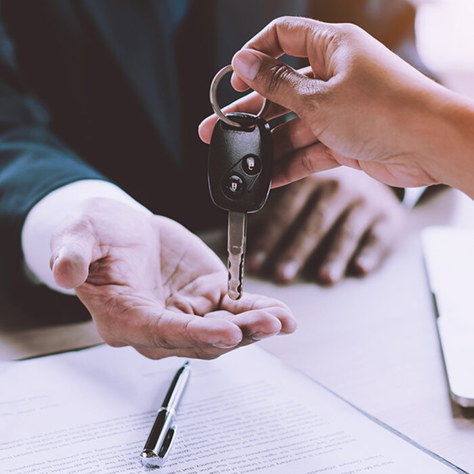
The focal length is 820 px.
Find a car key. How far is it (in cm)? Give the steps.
Position in the image: (238, 176)
Edges: (230, 66), (238, 298)
Apparent size = sqrt((238 - 230)^2 + (298 - 66)^2) = 232 px
Physical size: about 12.3 cm
Depth = focal length * physical size / apparent size = 820 * 12.3 / 232 = 43.5 cm
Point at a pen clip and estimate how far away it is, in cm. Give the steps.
Position in the image: (160, 452)
Edges: (145, 466), (176, 425)
Apparent size = sqrt((176 - 145)^2 + (466 - 425)^2) = 51 px
Physical size: about 2.5 cm
Depth = focal length * physical size / apparent size = 820 * 2.5 / 51 = 40.2 cm
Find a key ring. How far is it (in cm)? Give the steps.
Position in the image: (217, 105)
Edges: (212, 81), (244, 127)
Apparent size = sqrt((244 - 212)^2 + (127 - 81)^2) = 56 px
Physical size: about 3.0 cm
Depth = focal length * physical size / apparent size = 820 * 3.0 / 56 = 43.9 cm
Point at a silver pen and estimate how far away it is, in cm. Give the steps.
Position in the image: (164, 423)
Edges: (149, 466), (187, 361)
Apparent size = sqrt((187 - 149)^2 + (466 - 361)^2) = 112 px
Physical size: about 5.7 cm
Depth = focal length * physical size / apparent size = 820 * 5.7 / 112 = 41.7 cm
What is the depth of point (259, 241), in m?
0.641
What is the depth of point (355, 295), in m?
0.579
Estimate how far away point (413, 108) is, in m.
0.404
